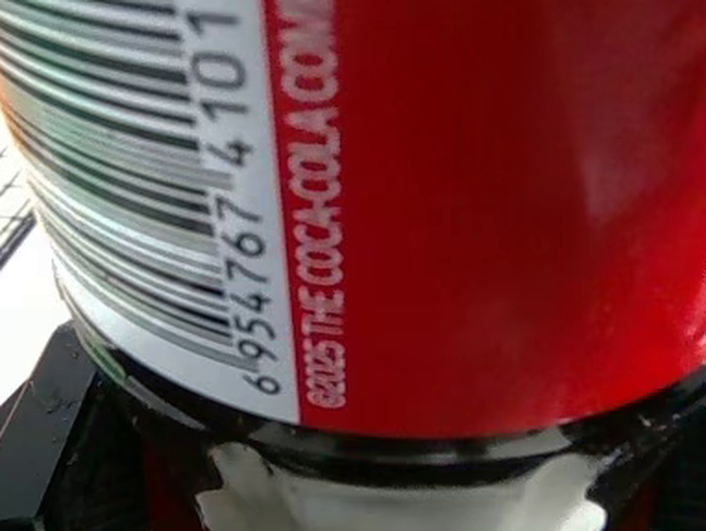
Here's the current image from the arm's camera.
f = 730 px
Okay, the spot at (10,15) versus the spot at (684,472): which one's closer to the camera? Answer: Pretty sure it's the spot at (10,15).
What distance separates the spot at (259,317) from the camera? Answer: About 53 millimeters.
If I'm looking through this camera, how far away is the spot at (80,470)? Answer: Roughly 63 millimeters from the viewpoint.
